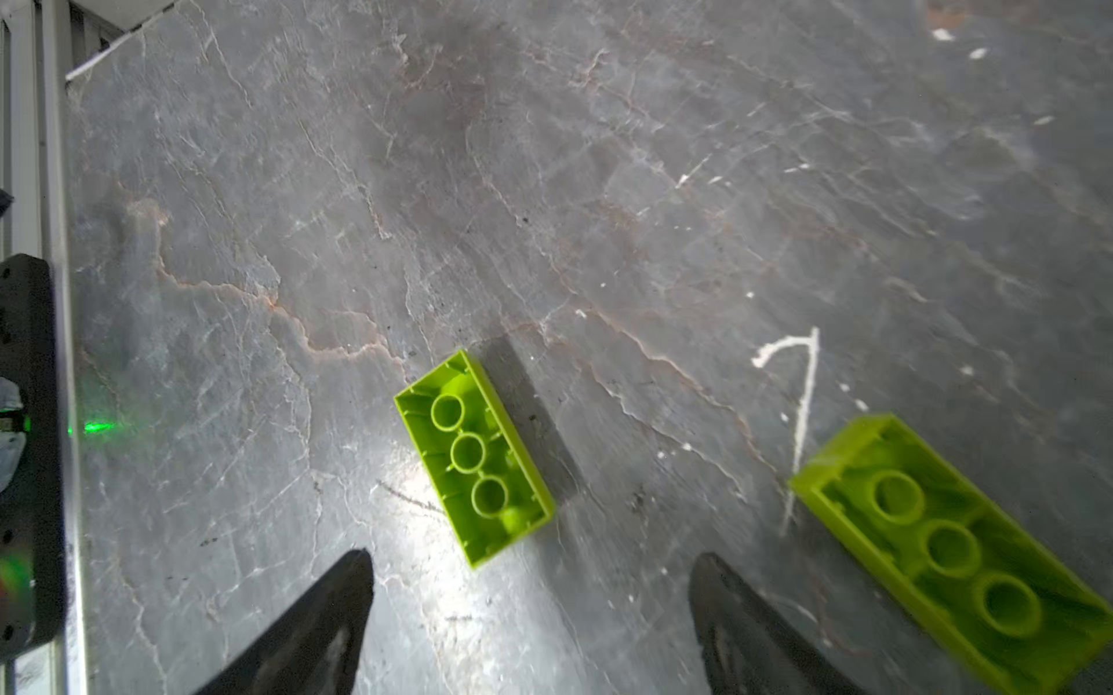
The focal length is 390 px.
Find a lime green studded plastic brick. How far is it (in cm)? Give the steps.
Location: (488, 483)
Endpoints: (427, 374), (516, 540)
Apparent span = sqrt((516 - 427)**2 + (540 - 374)**2) = 188 px
Real span ~ 6.4 cm
Distance = focal length * real span / apparent span = 390 * 6.4 / 188 = 13.3 cm
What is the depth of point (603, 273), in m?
0.163
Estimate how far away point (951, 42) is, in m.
0.153
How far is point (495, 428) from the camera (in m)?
0.149
